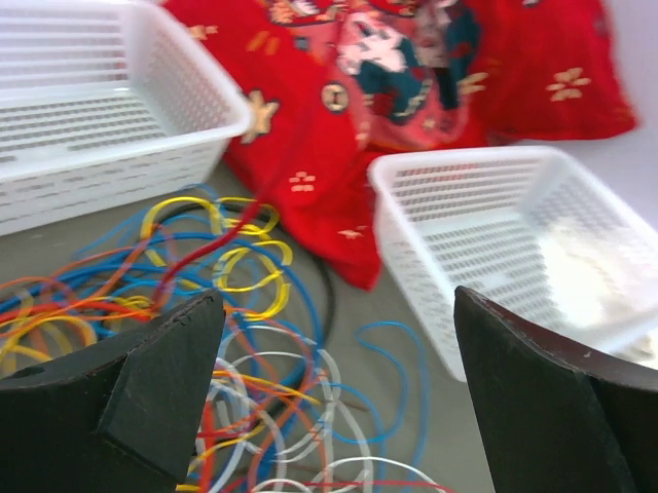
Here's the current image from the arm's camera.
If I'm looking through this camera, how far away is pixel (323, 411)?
approx. 34.3 cm
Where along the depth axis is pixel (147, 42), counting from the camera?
approx. 49.0 cm
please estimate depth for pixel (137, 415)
approx. 8.6 cm
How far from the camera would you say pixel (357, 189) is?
approx. 52.5 cm
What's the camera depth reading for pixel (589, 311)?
approx. 52.3 cm
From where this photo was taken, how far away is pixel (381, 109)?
approx. 51.3 cm
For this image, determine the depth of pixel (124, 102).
approx. 50.6 cm
